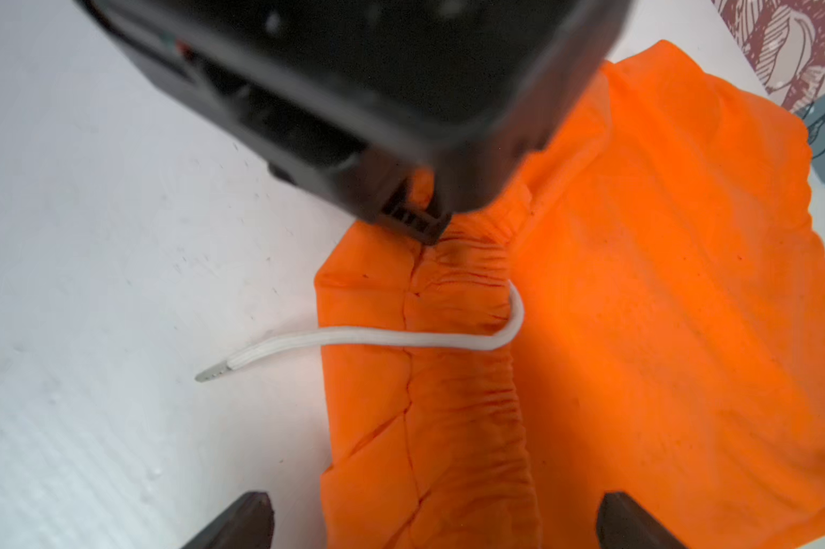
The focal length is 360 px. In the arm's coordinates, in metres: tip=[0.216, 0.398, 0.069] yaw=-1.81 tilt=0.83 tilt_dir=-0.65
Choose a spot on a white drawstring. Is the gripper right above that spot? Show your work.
White drawstring: pixel (364, 338)
Spot straight below the gripper: (392, 486)
Gap right in the picture ≈ -0.011 m
Gap up in the picture ≈ 0.050 m
Picture right, in the arm's axes = (cos(yaw), sin(yaw)) = (cos(-1.81), sin(-1.81)) = (-0.237, -0.972)
Picture up, in the arm's axes = (-sin(yaw), cos(yaw)) = (0.972, -0.237)
Move = gap right · picture right + gap up · picture up = -0.011 · (-0.237, -0.972) + 0.050 · (0.972, -0.237) = (0.051, -0.001) m
Goal = tip + move = (0.216, 0.398) + (0.051, -0.001) = (0.267, 0.397) m
Distance to move = √(0.051² + (-0.001)²) = 0.051 m
Lined up (within 0.02 m)? 0.051 ≥ 0.02, so no
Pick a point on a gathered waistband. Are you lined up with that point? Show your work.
Gathered waistband: pixel (463, 376)
Spot straight below the gripper: (392, 486)
Gap right in the picture ≈ 0.027 m
Gap up in the picture ≈ 0.036 m
Picture right, in the arm's axes = (cos(yaw), sin(yaw)) = (cos(-1.81), sin(-1.81)) = (-0.237, -0.972)
Picture up, in the arm's axes = (-sin(yaw), cos(yaw)) = (0.972, -0.237)
Move = gap right · picture right + gap up · picture up = 0.027 · (-0.237, -0.972) + 0.036 · (0.972, -0.237) = (0.029, -0.035) m
Goal = tip + move = (0.216, 0.398) + (0.029, -0.035) = (0.245, 0.363) m
Distance to move = √(0.029² + (-0.035)²) = 0.045 m
Lined up (within 0.02 m)? 0.045 ≥ 0.02, so no
